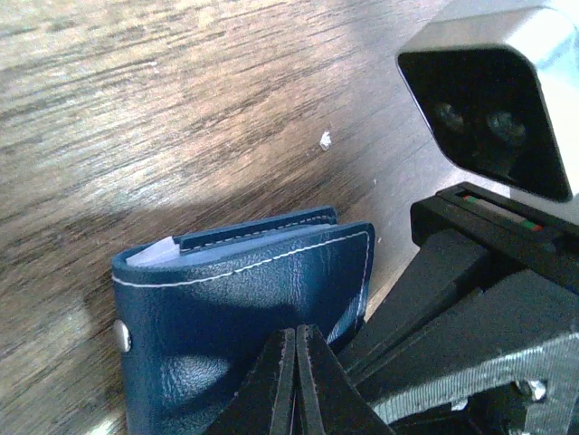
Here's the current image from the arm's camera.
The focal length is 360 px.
Can you see the navy-blue stitched leather card holder?
Answer: Yes
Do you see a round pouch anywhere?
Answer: No
